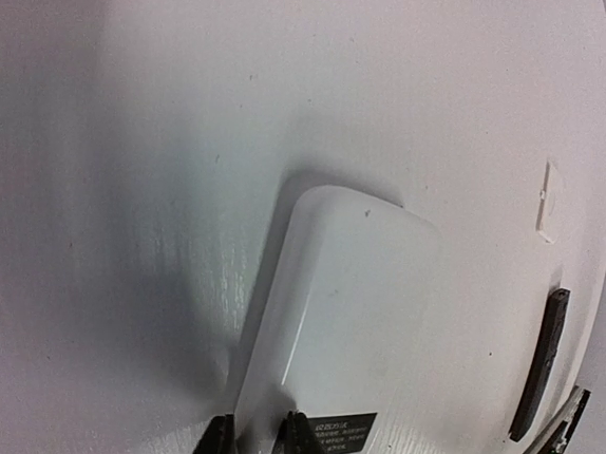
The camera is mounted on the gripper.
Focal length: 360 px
Q: Does the black label at (x=326, y=432) sit on the left-hand side of the gripper in this picture?
(A) Yes (B) No
A: (B)
Q: Give the distance from the end effector fingertips to the slim black bar at (x=542, y=363).
(A) 130 mm (B) 593 mm (C) 278 mm (D) 61 mm
A: (C)
Q: Based on the wrist camera, what up or down move of the end effector aligns it with the black label at (x=326, y=432)?
A: Down: 7 mm
